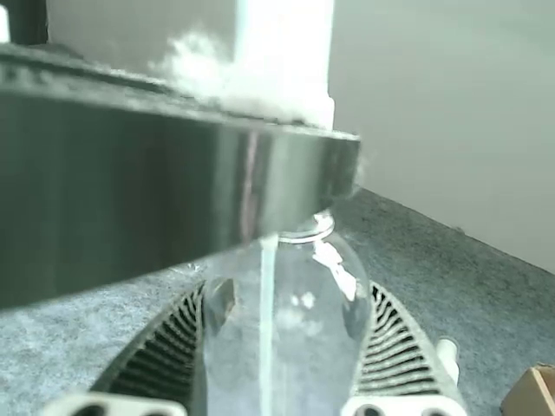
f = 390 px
Please report how much more distance separates the camera from the point at (541, 264) than from the point at (519, 74). No need to be exact.
Answer: roughly 6 centimeters
Could you estimate how much farther the point at (395, 222) is from the camera than the point at (146, 309)? No need to be exact.
Answer: roughly 17 centimeters
Checking: how far is the point at (447, 298) from my camera right now? No need to be exact.
Answer: roughly 34 centimeters
How far does the camera sit from the point at (527, 16)? No need to be exact.
Answer: roughly 35 centimeters
What's the range from the camera to the point at (512, 353)? No need to be exact.
Answer: roughly 31 centimeters
